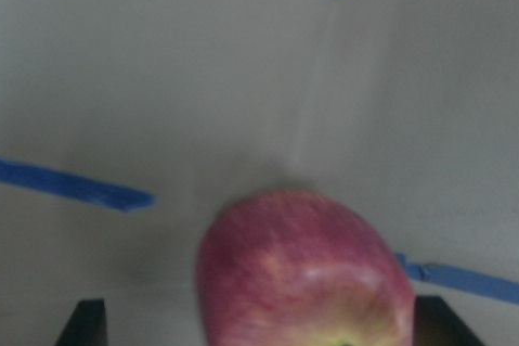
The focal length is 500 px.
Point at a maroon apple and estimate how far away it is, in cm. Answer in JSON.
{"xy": [307, 296], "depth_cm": 14.6}
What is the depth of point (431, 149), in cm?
20.9
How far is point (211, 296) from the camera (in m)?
0.162
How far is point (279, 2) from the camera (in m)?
0.195
